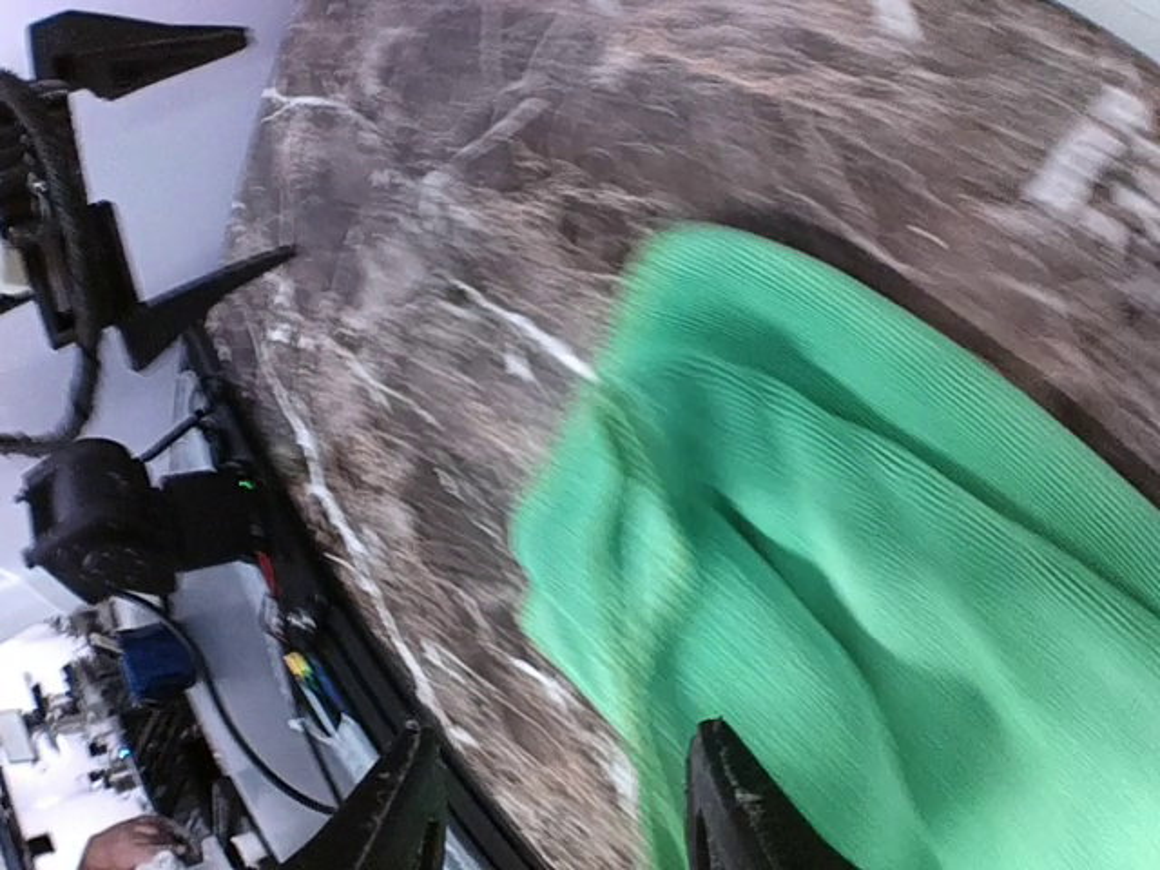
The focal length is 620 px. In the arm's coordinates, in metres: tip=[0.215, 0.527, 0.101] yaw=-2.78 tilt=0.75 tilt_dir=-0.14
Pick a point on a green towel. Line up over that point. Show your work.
Green towel: pixel (803, 526)
Spot straight below the gripper: (746, 614)
Error right in the image: about 0.013 m
Error up in the image: about 0.026 m
Image right, in the arm's axes = (cos(yaw), sin(yaw)) = (cos(-2.78), sin(-2.78)) = (-0.935, -0.354)
Image up, in the arm's axes = (-sin(yaw), cos(yaw)) = (0.354, -0.935)
Move = error right * image right + error up * image up = 0.013 * (-0.935, -0.354) + 0.026 * (0.354, -0.935) = (-0.003, -0.029) m
Target = tip + move = (0.215, 0.527) + (-0.003, -0.029) = (0.212, 0.498) m
Distance to move = sqrt((-0.003)^2 + (-0.029)^2) = 0.029 m
Lined up before moving (within 0.02 m)? 0.029 >= 0.02, so no
